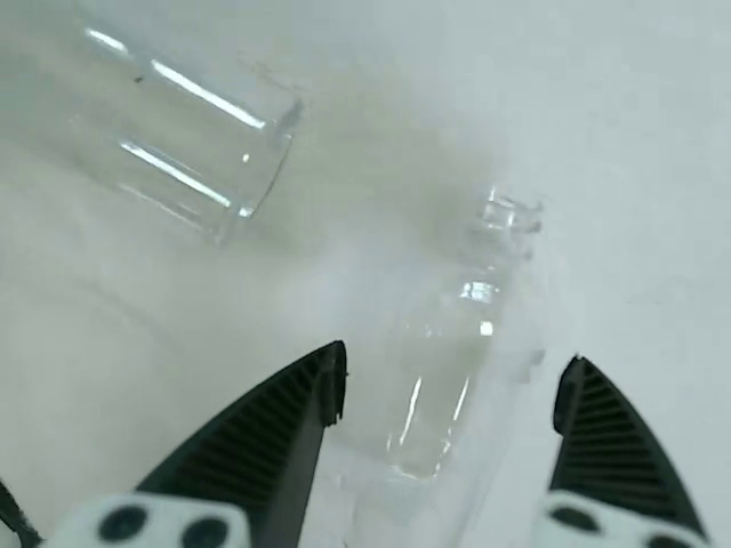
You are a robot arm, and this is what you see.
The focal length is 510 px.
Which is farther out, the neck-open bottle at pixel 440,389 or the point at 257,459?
It would be the neck-open bottle at pixel 440,389.
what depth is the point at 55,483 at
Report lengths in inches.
Around 8.1in.
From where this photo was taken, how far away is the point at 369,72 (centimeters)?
Looks like 12.2cm.
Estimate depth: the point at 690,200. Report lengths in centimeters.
The point at 690,200 sits about 12.5cm away.
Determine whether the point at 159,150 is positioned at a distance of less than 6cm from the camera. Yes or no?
No
